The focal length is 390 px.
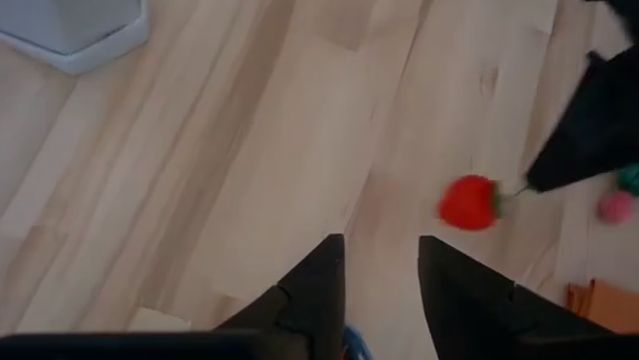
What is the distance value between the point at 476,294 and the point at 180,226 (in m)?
0.28

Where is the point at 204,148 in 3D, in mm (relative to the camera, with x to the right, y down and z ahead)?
(-95, -26, 334)

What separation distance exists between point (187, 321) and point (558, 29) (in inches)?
18.10

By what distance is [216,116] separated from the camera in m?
0.34

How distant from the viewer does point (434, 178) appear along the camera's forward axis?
0.35 meters

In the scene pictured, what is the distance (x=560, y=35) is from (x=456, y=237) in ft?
0.85

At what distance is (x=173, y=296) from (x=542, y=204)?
0.33 metres

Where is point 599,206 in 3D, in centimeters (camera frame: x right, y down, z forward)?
(26.7, 2.5, 35.5)

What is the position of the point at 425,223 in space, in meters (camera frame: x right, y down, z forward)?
(0.092, 0.037, 0.335)

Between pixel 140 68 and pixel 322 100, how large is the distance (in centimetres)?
15.8

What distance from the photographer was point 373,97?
14.28 inches

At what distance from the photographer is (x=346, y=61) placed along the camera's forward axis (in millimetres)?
371

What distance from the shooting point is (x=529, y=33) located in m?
0.40

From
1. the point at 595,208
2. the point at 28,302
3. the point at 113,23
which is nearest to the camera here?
the point at 28,302

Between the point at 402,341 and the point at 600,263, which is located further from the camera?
the point at 600,263

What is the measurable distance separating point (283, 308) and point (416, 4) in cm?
40.2

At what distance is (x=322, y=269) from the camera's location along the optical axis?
81 millimetres

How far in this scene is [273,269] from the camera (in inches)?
12.34

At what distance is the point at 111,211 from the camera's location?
31.4 centimetres

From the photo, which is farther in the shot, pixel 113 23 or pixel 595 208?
pixel 595 208

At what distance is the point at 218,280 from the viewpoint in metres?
0.31

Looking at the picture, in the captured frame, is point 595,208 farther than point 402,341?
Yes

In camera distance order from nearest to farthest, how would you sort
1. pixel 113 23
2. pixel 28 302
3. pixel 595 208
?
1. pixel 28 302
2. pixel 113 23
3. pixel 595 208
